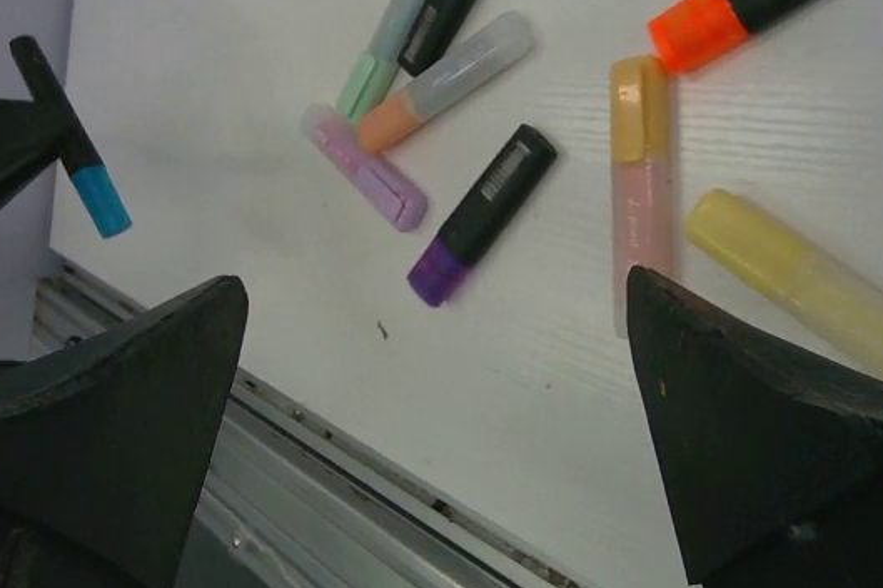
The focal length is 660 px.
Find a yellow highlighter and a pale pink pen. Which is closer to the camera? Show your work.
Yellow highlighter: pixel (822, 294), depth: about 22.3 cm
Pale pink pen: pixel (638, 244), depth: about 27.0 cm
Depths: 22.3 < 27.0
Answer: yellow highlighter
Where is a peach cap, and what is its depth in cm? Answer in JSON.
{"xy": [640, 107], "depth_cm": 26.8}
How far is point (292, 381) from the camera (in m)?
0.440
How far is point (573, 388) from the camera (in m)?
0.301
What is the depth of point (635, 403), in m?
0.280
